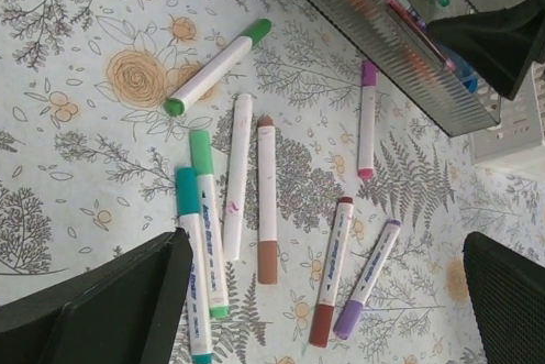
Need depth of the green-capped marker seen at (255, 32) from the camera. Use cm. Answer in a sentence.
The camera sees the green-capped marker seen at (255, 32) at a depth of 37.2 centimeters.
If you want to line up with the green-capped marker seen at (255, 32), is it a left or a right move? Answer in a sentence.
From the hand's current position, the green-capped marker seen at (255, 32) is to the left.
